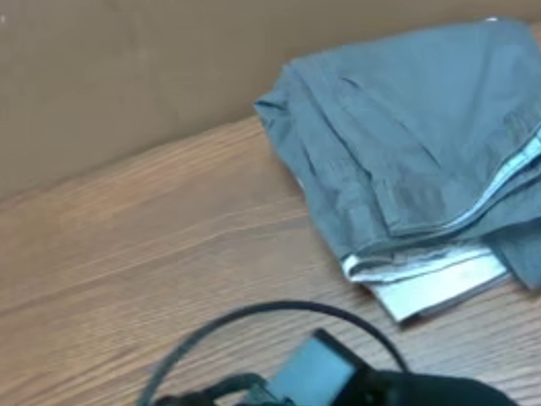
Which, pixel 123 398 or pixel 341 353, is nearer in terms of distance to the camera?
pixel 341 353

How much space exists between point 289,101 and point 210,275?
20.0 cm

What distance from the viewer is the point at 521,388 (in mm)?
566

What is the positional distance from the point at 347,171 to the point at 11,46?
0.359 m

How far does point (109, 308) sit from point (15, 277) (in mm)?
141

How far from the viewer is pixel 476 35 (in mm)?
654

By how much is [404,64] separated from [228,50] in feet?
0.632

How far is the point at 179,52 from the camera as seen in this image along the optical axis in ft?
2.349

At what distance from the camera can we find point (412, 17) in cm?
75.4

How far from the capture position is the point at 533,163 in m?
0.560

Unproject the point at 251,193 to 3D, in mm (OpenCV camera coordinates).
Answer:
(-23, -10, 748)

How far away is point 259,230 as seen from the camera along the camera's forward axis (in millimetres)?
719

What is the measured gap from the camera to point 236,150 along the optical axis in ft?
2.583

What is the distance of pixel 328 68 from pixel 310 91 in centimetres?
3.8

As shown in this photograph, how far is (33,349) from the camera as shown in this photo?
27.84 inches

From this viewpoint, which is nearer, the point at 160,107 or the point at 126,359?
the point at 126,359

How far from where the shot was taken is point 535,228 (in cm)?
57.5

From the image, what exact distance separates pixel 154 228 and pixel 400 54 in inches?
12.88

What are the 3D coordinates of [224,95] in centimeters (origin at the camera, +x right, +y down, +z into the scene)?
(-5.5, -12.7, 78.7)

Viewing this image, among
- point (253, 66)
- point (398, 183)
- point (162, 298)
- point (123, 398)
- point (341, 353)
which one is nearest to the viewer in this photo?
point (341, 353)

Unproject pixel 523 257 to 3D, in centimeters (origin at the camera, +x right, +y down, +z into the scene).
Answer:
(21.7, 4.7, 58.3)

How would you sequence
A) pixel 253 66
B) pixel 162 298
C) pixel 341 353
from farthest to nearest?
pixel 253 66 > pixel 162 298 > pixel 341 353

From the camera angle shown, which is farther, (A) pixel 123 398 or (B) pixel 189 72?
(B) pixel 189 72
